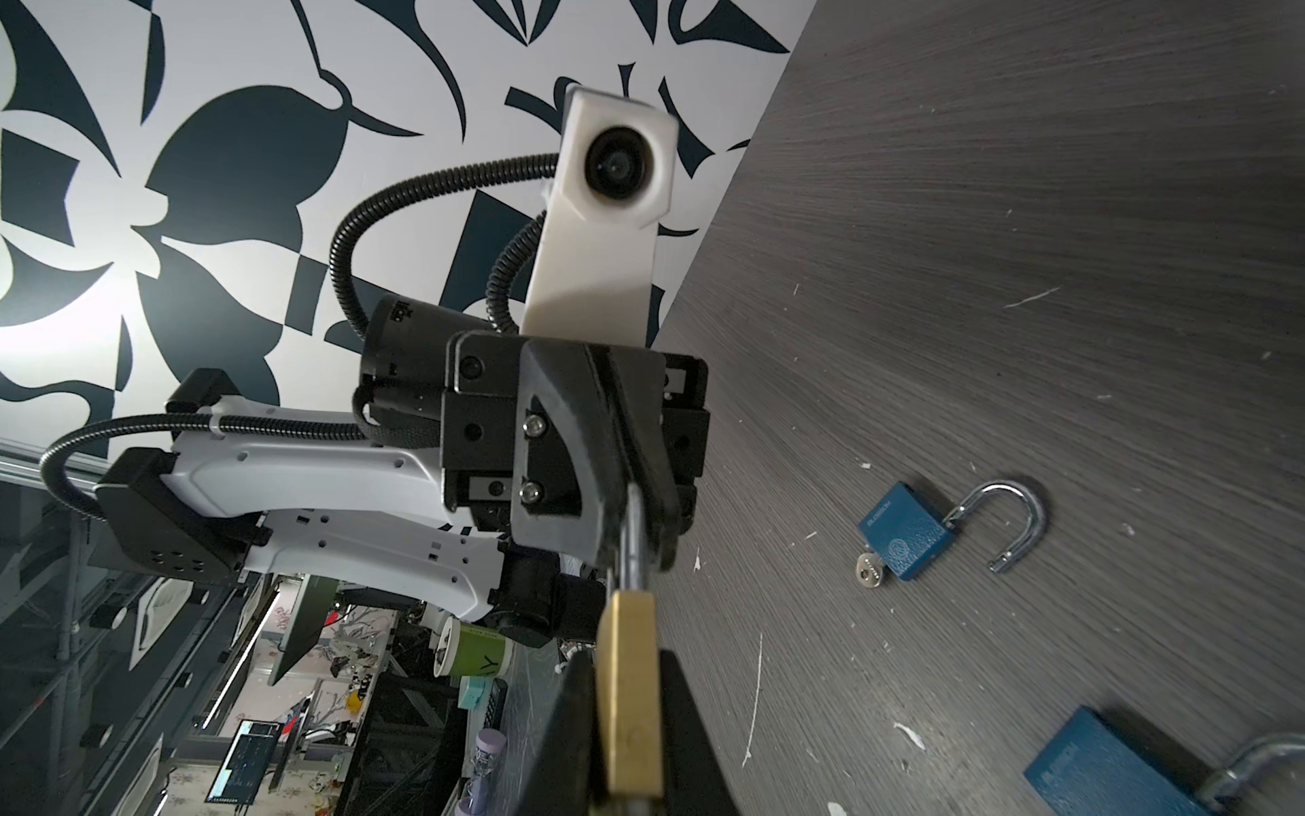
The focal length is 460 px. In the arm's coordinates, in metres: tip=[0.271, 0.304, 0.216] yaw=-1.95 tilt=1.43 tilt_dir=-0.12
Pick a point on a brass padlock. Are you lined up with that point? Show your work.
Brass padlock: at (629, 692)
Going straight down, the gripper lands at: (1084, 775)
Gap right in the image ≈ 0.024 m (measured parallel to the ground, though from here the point appears left of the landing spot)
Gap up in the image ≈ -0.011 m (measured parallel to the ground, though from here the point appears above the landing spot)
Image right, in the arm's axes = (cos(yaw), sin(yaw)) = (cos(-1.95), sin(-1.95)) = (-0.370, -0.929)
Image up, in the arm's axes = (-sin(yaw), cos(yaw)) = (0.929, -0.370)
Move = gap right × image right + gap up × image up = 0.024 × (-0.370, -0.929) + (-0.011) × (0.929, -0.370) = (-0.019, -0.018) m
Target = tip + move = (0.271, 0.304) + (-0.019, -0.018) = (0.252, 0.286) m
Distance to move = √((-0.019)² + (-0.018)²) = 0.026 m
Lined up (within 0.02 m)? 0.026 ≥ 0.02, so no
